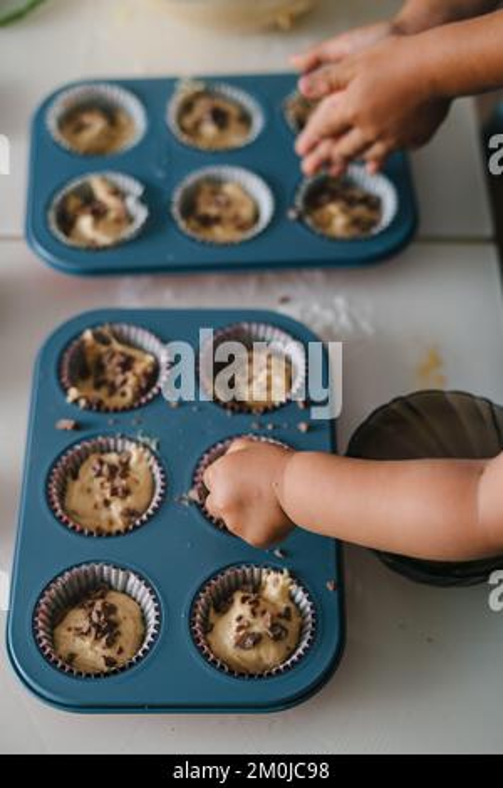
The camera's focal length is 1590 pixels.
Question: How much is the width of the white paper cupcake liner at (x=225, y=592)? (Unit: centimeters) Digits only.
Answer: 7.0

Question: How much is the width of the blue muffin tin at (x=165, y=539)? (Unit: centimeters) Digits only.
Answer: 18.3

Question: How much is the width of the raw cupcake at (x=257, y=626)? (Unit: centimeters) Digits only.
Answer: 6.0

